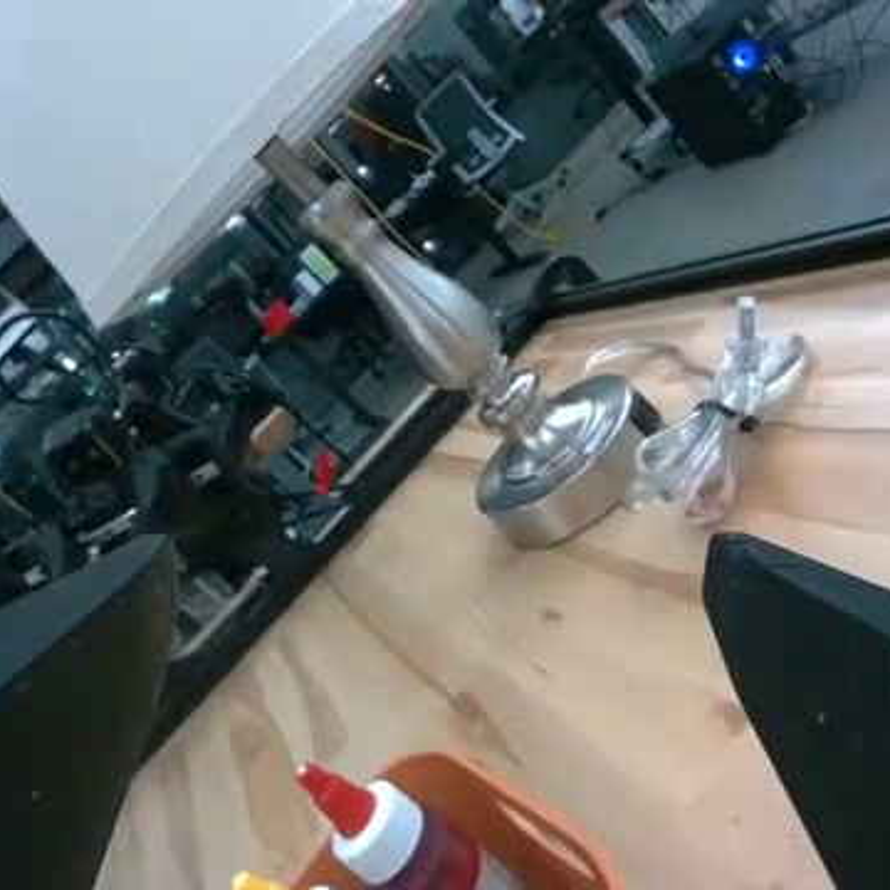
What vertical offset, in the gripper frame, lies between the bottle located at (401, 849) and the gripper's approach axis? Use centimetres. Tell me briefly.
Around 14.4 cm down, I think.
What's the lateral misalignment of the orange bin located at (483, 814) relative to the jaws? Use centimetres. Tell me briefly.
2.3 cm right or so.
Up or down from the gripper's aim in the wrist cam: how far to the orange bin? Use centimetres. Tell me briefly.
16.1 cm down in the wrist view.
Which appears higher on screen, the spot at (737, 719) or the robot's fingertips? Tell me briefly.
In the frame, the robot's fingertips appear higher than the spot at (737, 719).
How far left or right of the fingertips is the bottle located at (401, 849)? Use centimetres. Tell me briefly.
Approximately 0.6 cm left.
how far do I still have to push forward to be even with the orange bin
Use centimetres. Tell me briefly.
Something like 11.7 cm.
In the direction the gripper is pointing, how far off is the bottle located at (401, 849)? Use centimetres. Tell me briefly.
Around 8.8 cm to go.
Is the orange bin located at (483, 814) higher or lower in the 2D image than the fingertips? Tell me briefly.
In the 2D image, the orange bin located at (483, 814) appears lower than the fingertips.
